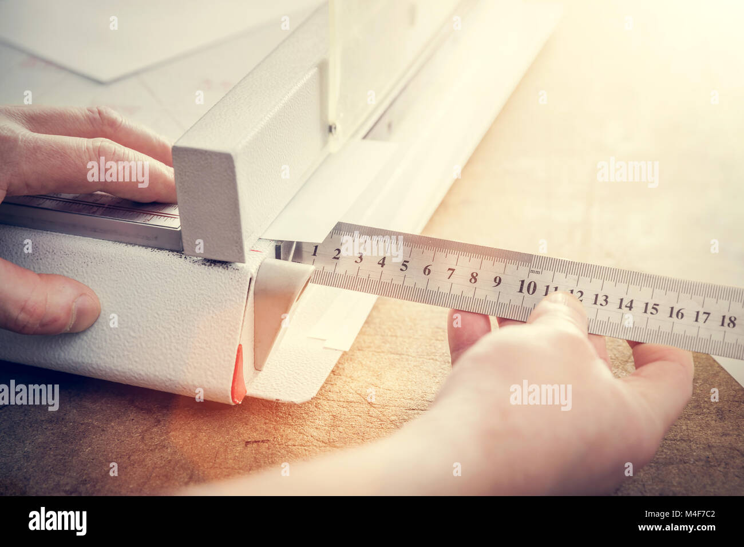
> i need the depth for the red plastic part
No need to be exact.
35 cm
